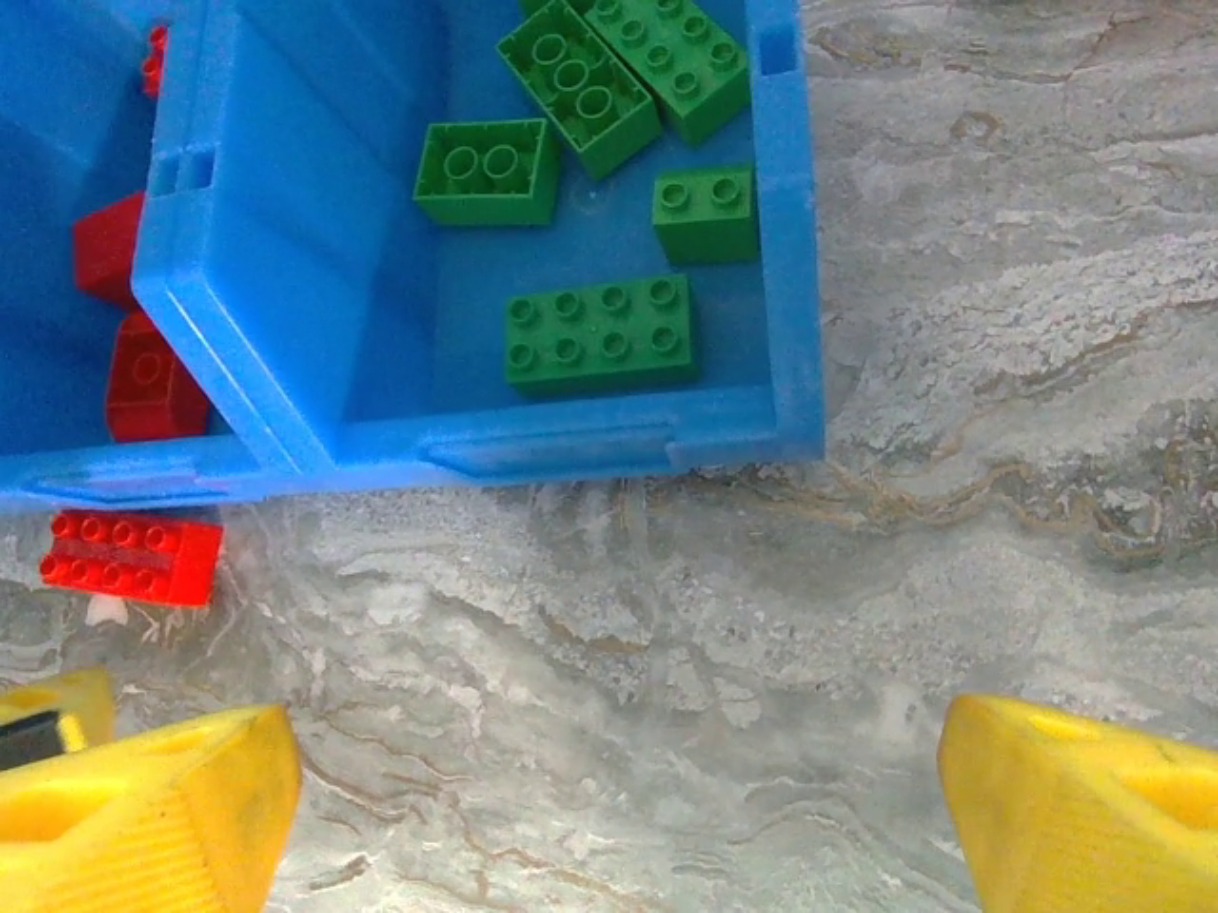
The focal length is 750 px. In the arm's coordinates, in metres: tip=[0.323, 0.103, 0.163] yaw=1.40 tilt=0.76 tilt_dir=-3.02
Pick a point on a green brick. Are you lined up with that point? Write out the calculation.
Green brick: pixel (619, 333)
Going straight down, the gripper lands at: (749, 696)
Offset right in the image ~ -0.031 m
Offset up in the image ~ 0.114 m
Image right, in the arm's axes = (cos(yaw), sin(yaw)) = (cos(1.40), sin(1.40)) = (0.170, 0.985)
Image up, in the arm's axes = (-sin(yaw), cos(yaw)) = (-0.985, 0.170)
Move = offset right * image right + offset up * image up = -0.031 * (0.170, 0.985) + 0.114 * (-0.985, 0.170) = (-0.118, -0.011) m
New position = tip + move = (0.323, 0.103) + (-0.118, -0.011) = (0.205, 0.092) m
Length of the move = sqrt((-0.118)**2 + (-0.011)**2) = 0.119 m
Lined up (within 0.02 m)? 0.119 >= 0.02, so no
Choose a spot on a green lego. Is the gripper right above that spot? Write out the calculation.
Green lego: pixel (488, 172)
Going straight down, the gripper lands at: (749, 696)
Offset right in the image ~ -0.078 m
Offset up in the image ~ 0.185 m
Image right, in the arm's axes = (cos(yaw), sin(yaw)) = (cos(1.40), sin(1.40)) = (0.170, 0.985)
Image up, in the arm's axes = (-sin(yaw), cos(yaw)) = (-0.985, 0.170)
Move = offset right * image right + offset up * image up = -0.078 * (0.170, 0.985) + 0.185 * (-0.985, 0.170) = (-0.195, -0.045) m
New position = tip + move = (0.323, 0.103) + (-0.195, -0.045) = (0.128, 0.058) m
Length of the move = sqrt((-0.195)**2 + (-0.045)**2) = 0.200 m
Lined up (within 0.02 m)? 0.200 >= 0.02, so no
